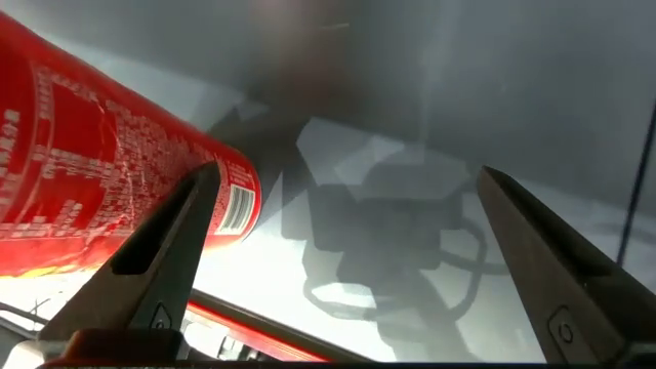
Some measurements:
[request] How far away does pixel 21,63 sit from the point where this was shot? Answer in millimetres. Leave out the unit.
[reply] 69
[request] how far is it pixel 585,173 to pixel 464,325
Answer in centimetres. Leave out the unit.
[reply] 11.1
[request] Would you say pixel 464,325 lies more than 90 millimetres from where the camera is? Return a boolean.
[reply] true
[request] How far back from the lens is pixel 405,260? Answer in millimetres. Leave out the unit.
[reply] 193
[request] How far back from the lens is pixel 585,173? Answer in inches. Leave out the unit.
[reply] 7.5
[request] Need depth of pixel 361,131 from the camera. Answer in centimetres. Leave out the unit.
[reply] 21.0
